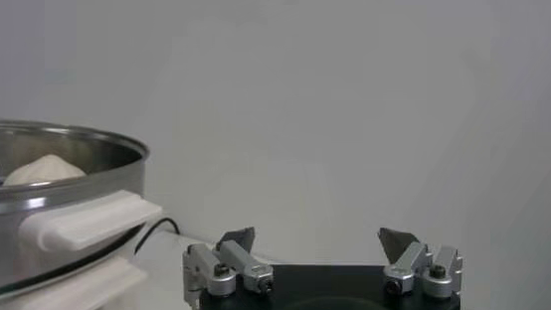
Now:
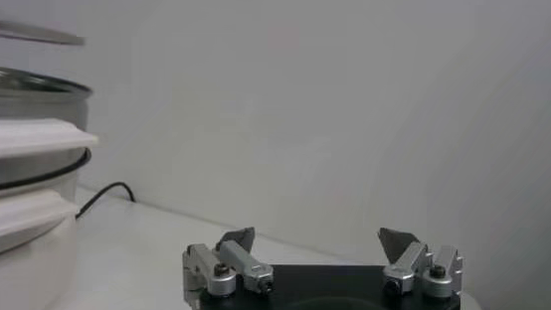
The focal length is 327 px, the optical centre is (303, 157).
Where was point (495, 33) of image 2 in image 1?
[545, 60]
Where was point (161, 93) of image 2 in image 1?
[202, 130]
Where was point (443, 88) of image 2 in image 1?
[489, 119]
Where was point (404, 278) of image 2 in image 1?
on the gripper
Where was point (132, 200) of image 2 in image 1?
[177, 233]
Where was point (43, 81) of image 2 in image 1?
[105, 138]
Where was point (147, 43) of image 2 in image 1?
[188, 82]
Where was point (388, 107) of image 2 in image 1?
[431, 139]
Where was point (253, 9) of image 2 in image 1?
[289, 46]
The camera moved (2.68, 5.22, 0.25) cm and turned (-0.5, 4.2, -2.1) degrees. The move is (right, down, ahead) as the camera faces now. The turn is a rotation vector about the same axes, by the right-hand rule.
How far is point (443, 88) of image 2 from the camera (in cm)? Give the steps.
Same point in image 1: (489, 119)
Lens distortion: small
Without the rotation = (489, 119) rotated by (0.5, -4.2, 2.1) degrees = (460, 124)
Shift in y = 124 − 88 = 36 px
Pixels from centre = 124 − 157 = -33 px
Depth = (focal length × move down − pixels from centre × move ahead) / shift = (327 × 5.22 − (-33) × 0.25) / 36 = (1706.94 − (-8.25)) / 36 = 1715.19 / 36 = 47.6 cm
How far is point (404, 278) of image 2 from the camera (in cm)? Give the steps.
Same point in image 1: it moves with the camera, so can't triangulate
Depth ≈ 14.6 cm
